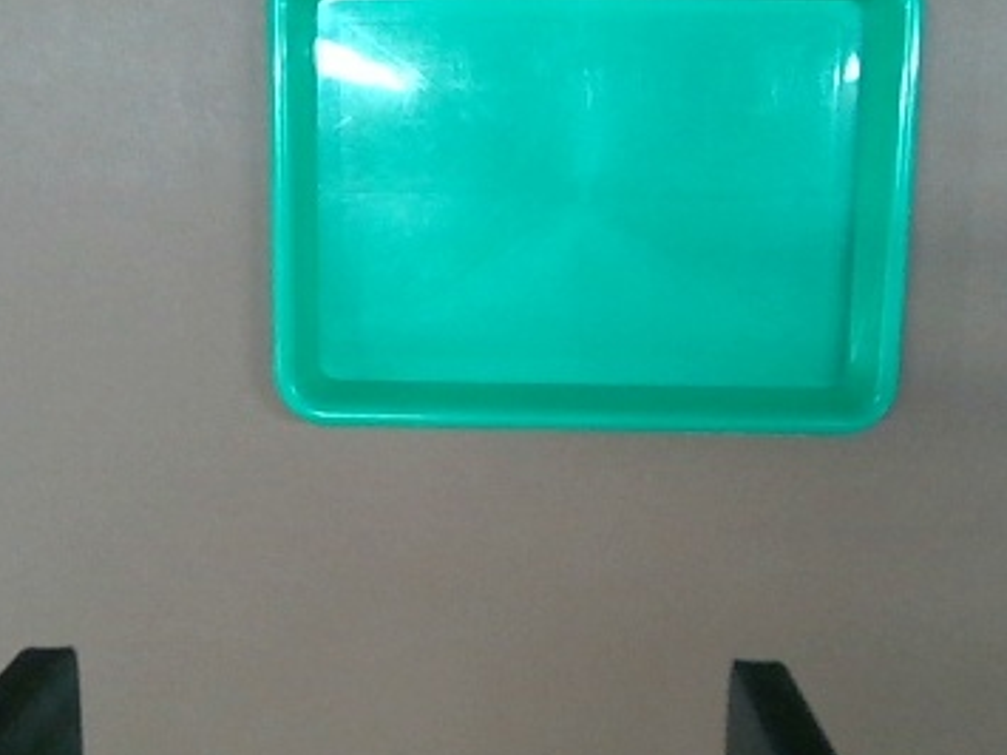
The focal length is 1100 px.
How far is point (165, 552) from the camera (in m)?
0.64
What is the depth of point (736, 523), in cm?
63.1
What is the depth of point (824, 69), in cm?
59.0
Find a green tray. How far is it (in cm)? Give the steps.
Location: (594, 191)
Edges: (272, 189), (913, 193)
Span in the image = √((913 - 272)² + (193 - 189)²) = 641 px
Real span ≈ 33.8 cm
Depth = focal length · real span / span in the image = 1100 · 33.8 / 641 = 58.0 cm
